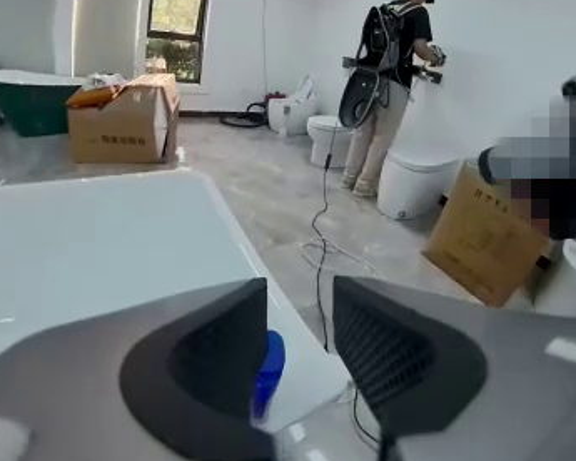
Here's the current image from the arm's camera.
camera-nearest of pixel 336,161 and pixel 241,27: pixel 336,161
camera-to-pixel 444,259 distance: 1.4 m
pixel 441,274 z-depth: 1.4 m
depth reading for pixel 237,4: 2.5 m
pixel 348,12 camera range: 2.3 m
distance from camera to pixel 104,34: 2.1 m
point-to-point distance pixel 444,259–pixel 441,274: 0.1 m
